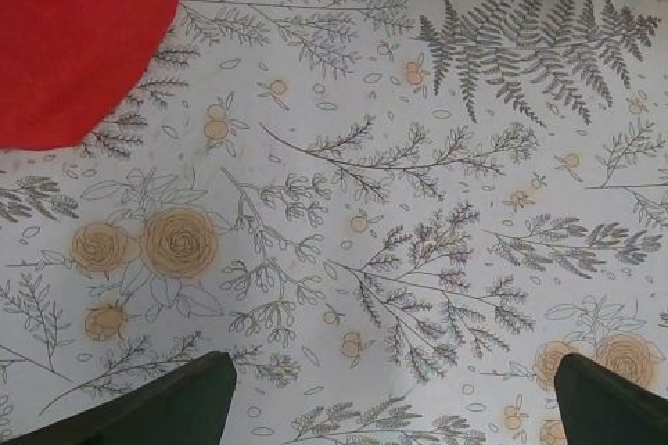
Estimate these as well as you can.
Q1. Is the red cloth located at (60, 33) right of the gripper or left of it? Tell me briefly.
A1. Left, that's it.

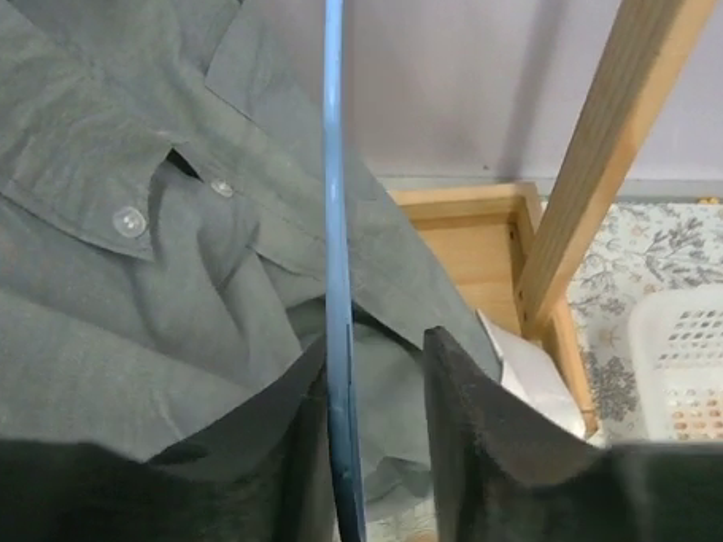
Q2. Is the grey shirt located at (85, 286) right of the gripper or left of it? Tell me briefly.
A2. Left, that's it.

